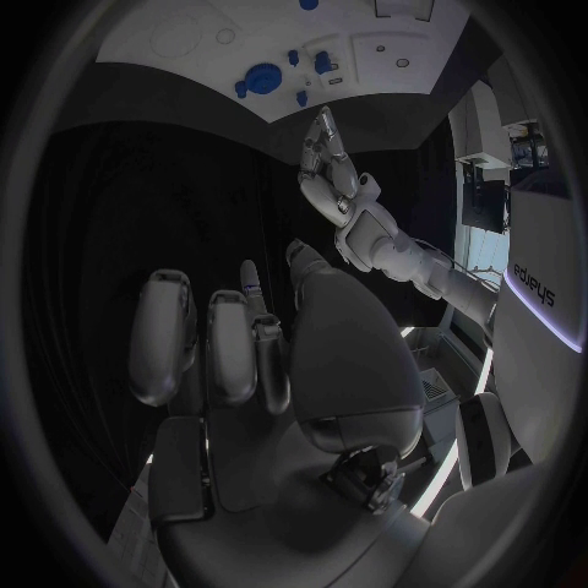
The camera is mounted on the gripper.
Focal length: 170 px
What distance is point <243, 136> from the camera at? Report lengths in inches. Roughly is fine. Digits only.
15
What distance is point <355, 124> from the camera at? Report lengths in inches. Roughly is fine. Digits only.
14
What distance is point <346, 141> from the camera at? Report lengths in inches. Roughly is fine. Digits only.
19
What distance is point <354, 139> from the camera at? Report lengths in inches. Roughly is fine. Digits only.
18
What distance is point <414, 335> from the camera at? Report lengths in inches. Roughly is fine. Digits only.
86
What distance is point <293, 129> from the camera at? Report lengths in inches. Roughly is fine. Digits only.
15
